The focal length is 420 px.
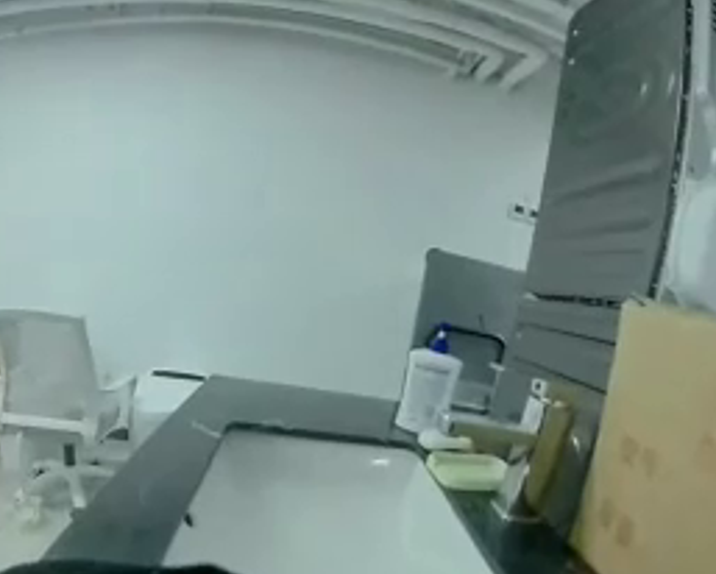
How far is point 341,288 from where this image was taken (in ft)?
8.40

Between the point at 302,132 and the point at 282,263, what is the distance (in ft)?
2.57

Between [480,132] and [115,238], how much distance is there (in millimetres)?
2296

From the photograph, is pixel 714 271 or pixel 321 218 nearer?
pixel 714 271

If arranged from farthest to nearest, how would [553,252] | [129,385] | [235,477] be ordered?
[129,385]
[553,252]
[235,477]

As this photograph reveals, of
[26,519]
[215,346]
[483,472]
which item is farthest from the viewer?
[215,346]

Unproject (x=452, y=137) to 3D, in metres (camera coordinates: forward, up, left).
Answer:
(2.708, 0.955, -0.577)

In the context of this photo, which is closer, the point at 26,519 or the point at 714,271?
the point at 714,271

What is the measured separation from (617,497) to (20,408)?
6.774 feet

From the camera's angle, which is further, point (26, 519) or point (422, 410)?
point (26, 519)

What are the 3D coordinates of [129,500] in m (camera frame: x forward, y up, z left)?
(0.332, -0.186, 0.222)

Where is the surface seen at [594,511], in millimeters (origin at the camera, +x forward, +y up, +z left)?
(354, -219, -252)

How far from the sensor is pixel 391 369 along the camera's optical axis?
2588 mm

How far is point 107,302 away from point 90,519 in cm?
242.8

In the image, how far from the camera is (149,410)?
185.1cm

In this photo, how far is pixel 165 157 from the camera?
2452mm

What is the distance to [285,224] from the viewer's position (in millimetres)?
2532

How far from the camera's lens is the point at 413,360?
720 millimetres

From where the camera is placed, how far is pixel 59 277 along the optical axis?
233.3 cm

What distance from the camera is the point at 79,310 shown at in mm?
2341

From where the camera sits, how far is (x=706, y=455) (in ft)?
0.77

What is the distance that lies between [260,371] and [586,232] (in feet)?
6.59

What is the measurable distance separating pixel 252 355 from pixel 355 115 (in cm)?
155.7
